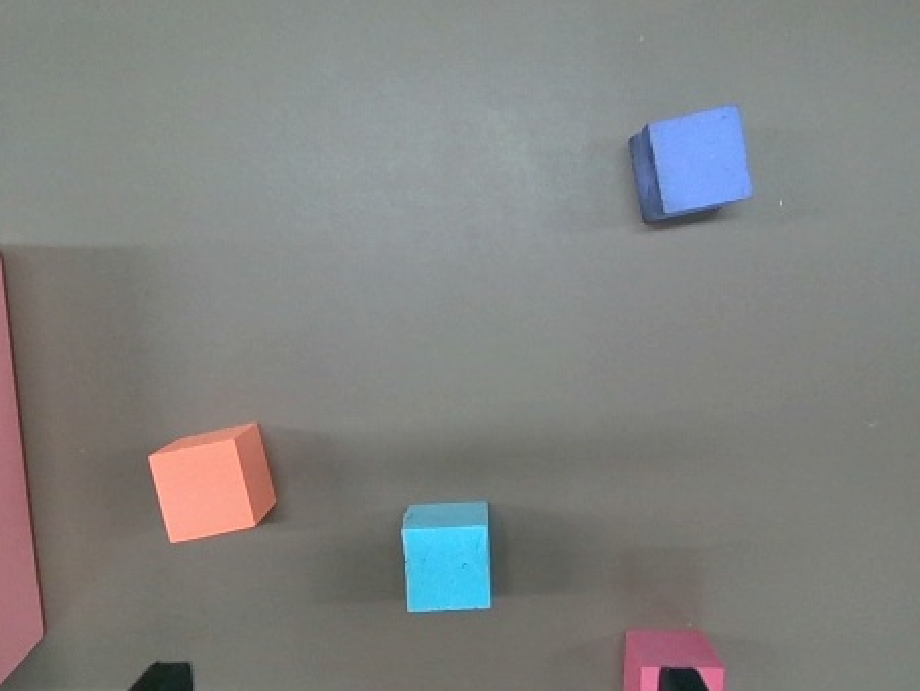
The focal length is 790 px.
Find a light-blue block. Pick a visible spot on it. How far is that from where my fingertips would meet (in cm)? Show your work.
Where the fingertips would meet: pixel (429, 684), depth ≈ 16.4 cm
Light-blue block: pixel (446, 535), depth ≈ 52.3 cm
Forward = object depth - fingertip depth = 52.3 - 16.4 = 35.9 cm
Right of the fingertips ≈ -1.1 cm
Down from the fingertips ≈ 3.6 cm
Straight-line distance = √(forward² + right² + down²) = √(35.9² + (-1.1)² + 3.6²) = 36.1 cm
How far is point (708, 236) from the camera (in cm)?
56.2
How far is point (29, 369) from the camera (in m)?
0.568
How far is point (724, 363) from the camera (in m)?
0.575
